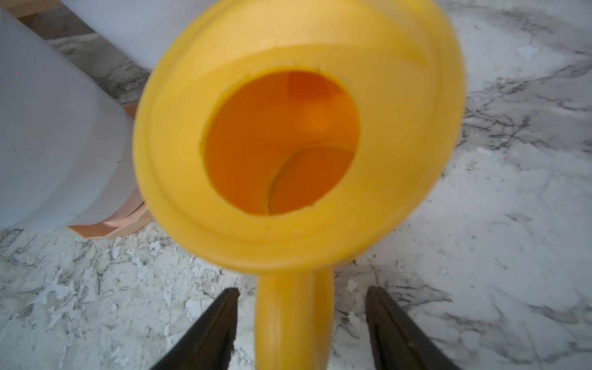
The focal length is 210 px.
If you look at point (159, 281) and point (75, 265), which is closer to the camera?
point (159, 281)

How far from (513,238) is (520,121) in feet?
0.275

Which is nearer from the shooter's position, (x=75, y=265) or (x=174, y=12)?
(x=174, y=12)

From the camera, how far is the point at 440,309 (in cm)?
12.8

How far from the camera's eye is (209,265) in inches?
6.68

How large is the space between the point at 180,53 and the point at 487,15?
0.873 feet

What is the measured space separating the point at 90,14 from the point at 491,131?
0.269m

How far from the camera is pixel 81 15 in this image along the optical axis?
0.391 ft

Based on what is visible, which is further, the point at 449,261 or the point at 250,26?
the point at 449,261

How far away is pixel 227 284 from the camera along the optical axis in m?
0.161

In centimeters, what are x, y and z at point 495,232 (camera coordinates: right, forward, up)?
(12.9, 13.5, -3.0)

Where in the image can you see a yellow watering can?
[298,128]

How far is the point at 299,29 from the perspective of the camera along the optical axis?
6.1 cm

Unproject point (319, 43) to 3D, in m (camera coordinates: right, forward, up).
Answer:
(0.006, 0.060, 0.038)

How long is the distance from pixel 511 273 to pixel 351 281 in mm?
96

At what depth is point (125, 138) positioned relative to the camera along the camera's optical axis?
16.4cm

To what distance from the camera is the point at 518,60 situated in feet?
0.556

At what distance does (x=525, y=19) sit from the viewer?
0.590 feet
